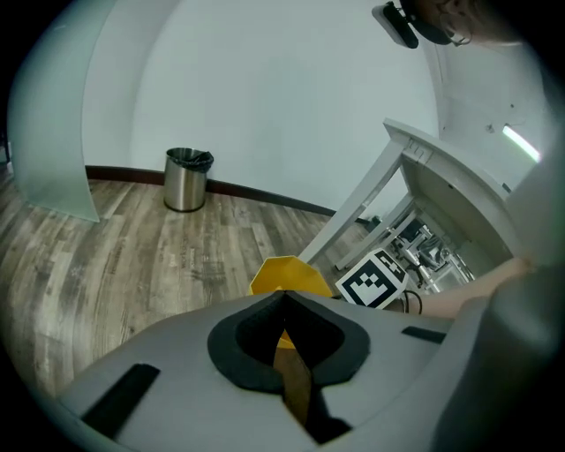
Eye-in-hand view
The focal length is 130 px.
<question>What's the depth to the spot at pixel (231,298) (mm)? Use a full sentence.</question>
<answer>Measured from the camera, the spot at pixel (231,298) is 470 millimetres away.</answer>
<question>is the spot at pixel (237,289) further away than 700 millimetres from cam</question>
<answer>nope</answer>
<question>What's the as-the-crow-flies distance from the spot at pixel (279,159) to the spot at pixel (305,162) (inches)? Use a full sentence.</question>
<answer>Going straight from the spot at pixel (279,159) to the spot at pixel (305,162) covers 9.4 inches.</answer>
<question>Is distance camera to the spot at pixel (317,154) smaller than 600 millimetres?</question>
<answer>nope</answer>
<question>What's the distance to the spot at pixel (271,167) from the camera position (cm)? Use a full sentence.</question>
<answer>Seen from the camera, the spot at pixel (271,167) lies at a depth of 97.9 centimetres.</answer>
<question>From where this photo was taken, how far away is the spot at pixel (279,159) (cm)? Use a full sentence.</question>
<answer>The z-distance from the camera to the spot at pixel (279,159) is 95.6 centimetres.</answer>
